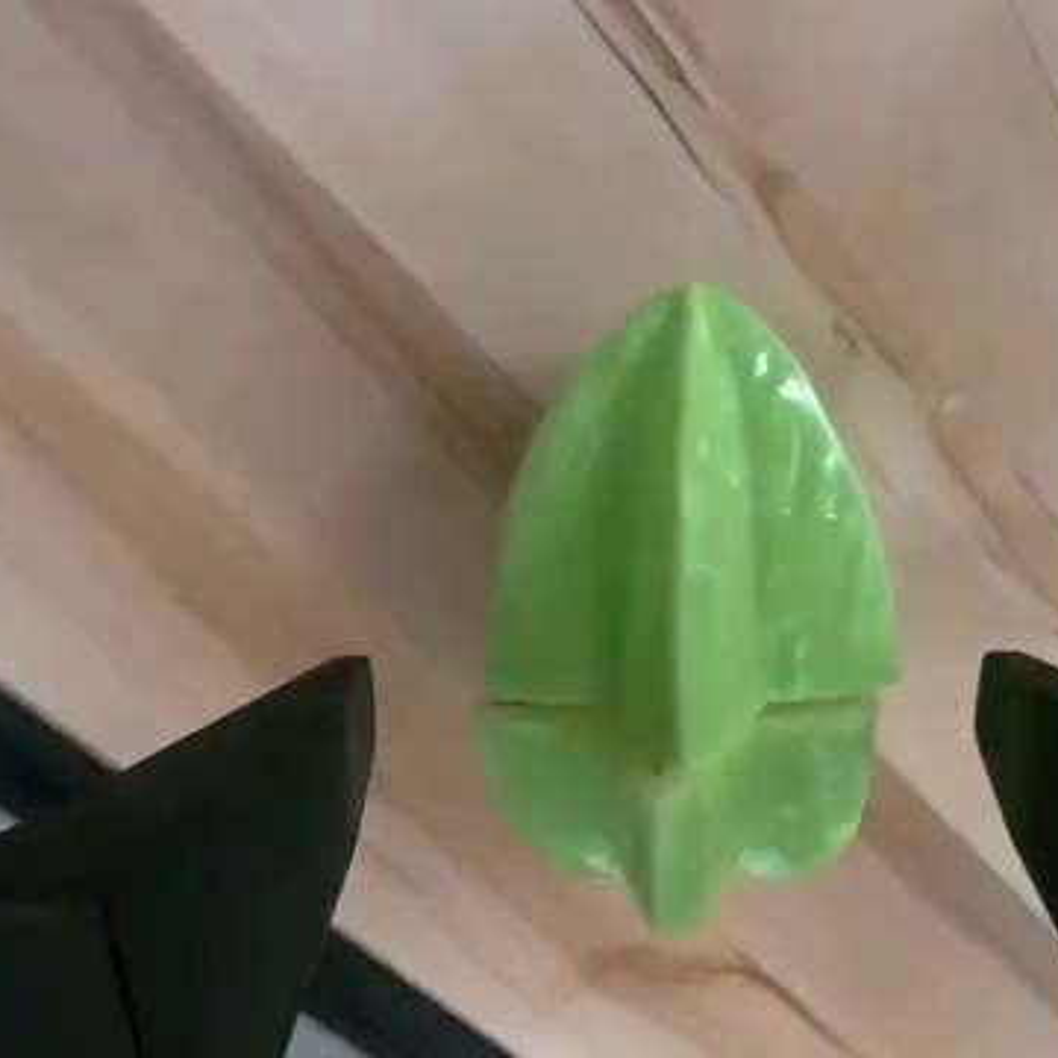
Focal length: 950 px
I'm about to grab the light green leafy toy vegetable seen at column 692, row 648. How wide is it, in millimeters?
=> 46 mm.
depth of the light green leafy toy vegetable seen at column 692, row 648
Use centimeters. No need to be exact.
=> 10 cm.
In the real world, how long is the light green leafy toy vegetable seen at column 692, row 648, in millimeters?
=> 71 mm.
